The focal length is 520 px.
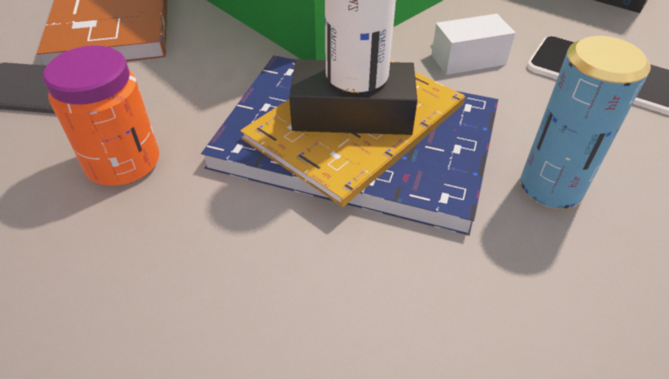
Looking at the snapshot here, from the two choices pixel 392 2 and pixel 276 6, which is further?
pixel 276 6

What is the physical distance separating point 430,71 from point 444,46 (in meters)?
0.030

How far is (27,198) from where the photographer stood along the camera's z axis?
1.456 ft

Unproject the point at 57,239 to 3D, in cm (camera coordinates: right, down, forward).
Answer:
(-21.8, 4.0, 41.4)

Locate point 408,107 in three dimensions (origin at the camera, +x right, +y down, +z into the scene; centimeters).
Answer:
(6.1, -6.7, 43.3)

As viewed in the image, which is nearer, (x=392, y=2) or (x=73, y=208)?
(x=392, y=2)

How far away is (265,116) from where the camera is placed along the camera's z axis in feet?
1.551

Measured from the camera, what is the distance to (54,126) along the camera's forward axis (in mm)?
507

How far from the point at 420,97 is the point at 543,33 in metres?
0.235

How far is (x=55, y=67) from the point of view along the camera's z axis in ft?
1.296

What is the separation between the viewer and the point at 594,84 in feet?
1.136

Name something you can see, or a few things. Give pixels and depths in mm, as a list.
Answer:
- jar (102, 114): 394 mm
- can (582, 119): 366 mm
- box (352, 109): 437 mm
- block (472, 43): 546 mm

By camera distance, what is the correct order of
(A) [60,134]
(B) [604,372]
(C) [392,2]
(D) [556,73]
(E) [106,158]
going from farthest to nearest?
1. (D) [556,73]
2. (A) [60,134]
3. (E) [106,158]
4. (C) [392,2]
5. (B) [604,372]

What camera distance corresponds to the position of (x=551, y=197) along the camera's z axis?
0.424 m

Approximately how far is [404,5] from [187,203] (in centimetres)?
36.0

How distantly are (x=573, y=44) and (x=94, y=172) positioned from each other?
1.258 ft

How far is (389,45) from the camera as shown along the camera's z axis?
0.411 meters

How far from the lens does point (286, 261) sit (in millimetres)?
400
